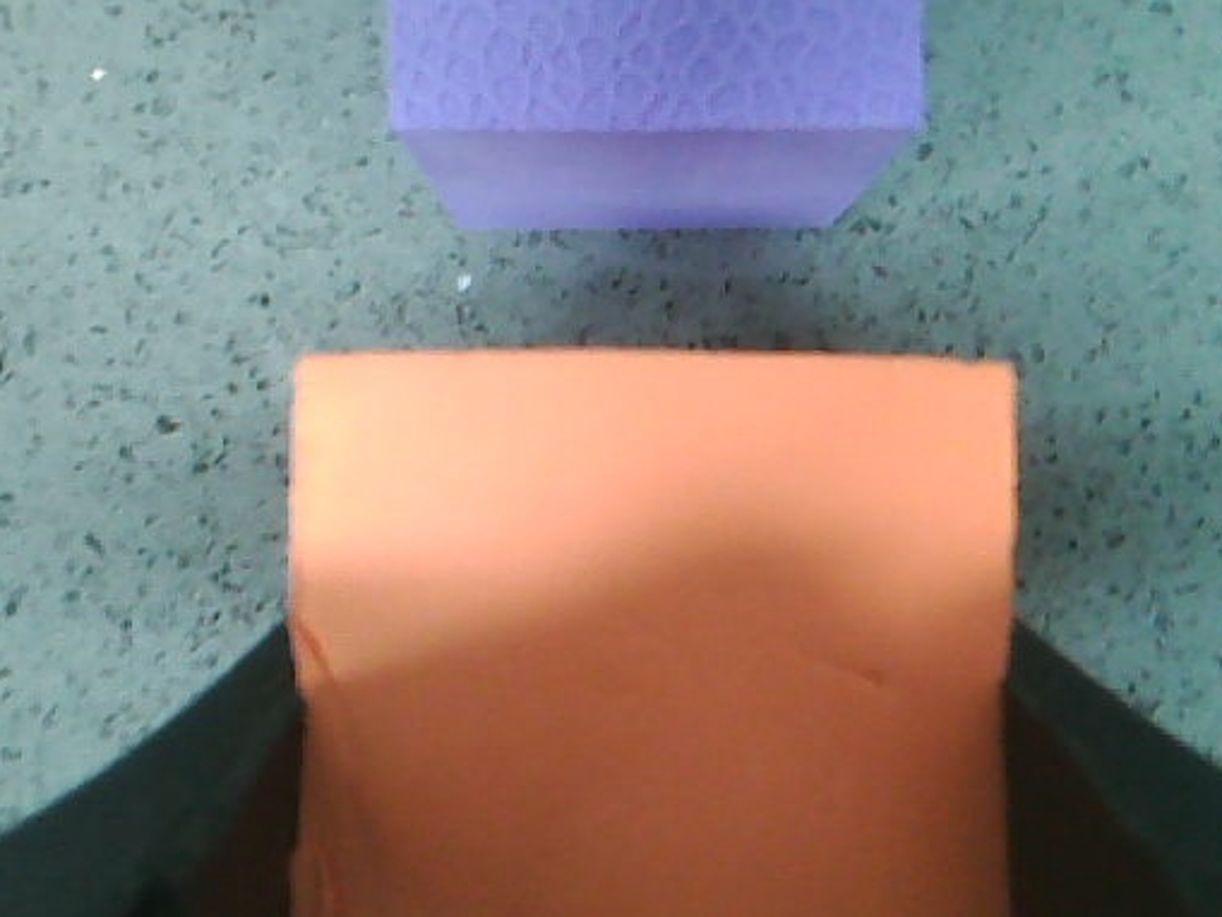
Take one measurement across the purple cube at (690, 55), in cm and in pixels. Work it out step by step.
Actual size ≈ 6.0 cm
Endpoints: (392, 55), (920, 55)
Size in the image = 920 - 392 = 528 px
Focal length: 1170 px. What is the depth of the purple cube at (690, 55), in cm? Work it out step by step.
Distance = focal length · actual size / size in the image = 1170 · 6.0 / 528 = 13.3 cm
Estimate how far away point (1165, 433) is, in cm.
19.1
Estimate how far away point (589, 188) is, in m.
0.162
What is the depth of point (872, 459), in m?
0.100
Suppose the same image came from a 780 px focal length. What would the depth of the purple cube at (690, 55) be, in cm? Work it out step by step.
Distance = focal length · actual size / size in the image = 780 · 6.0 / 528 = 8.9 cm
